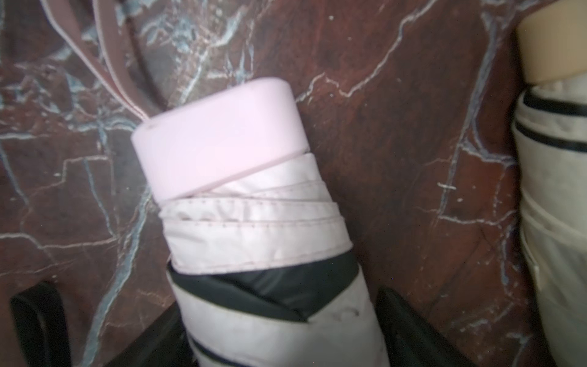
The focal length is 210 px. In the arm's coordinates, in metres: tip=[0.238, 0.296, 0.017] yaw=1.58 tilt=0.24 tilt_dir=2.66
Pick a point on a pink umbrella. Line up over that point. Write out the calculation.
Pink umbrella: at (254, 228)
Spot straight below the gripper: (287, 285)
Error right in the image ≈ -0.014 m
Error up in the image ≈ 0.046 m
Image right, in the arm's axes = (cos(yaw), sin(yaw)) = (cos(1.58), sin(1.58)) = (-0.009, 1.000)
Image up, in the arm's axes = (-sin(yaw), cos(yaw)) = (-1.000, -0.009)
Move = error right · image right + error up · image up = -0.014 · (-0.009, 1.000) + 0.046 · (-1.000, -0.009) = (-0.046, -0.014) m
New position = tip + move = (0.238, 0.296) + (-0.046, -0.014) = (0.192, 0.282) m
Distance to move = √((-0.046)² + (-0.014)²) = 0.048 m
Already lined up (within 0.02 m)? 0.048 ≥ 0.02, so no
